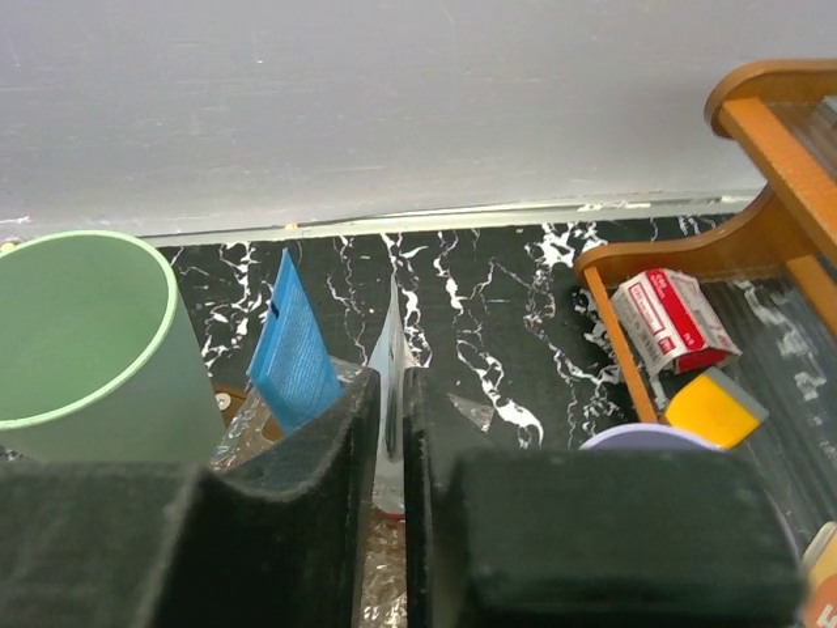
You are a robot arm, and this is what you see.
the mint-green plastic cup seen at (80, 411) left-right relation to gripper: left
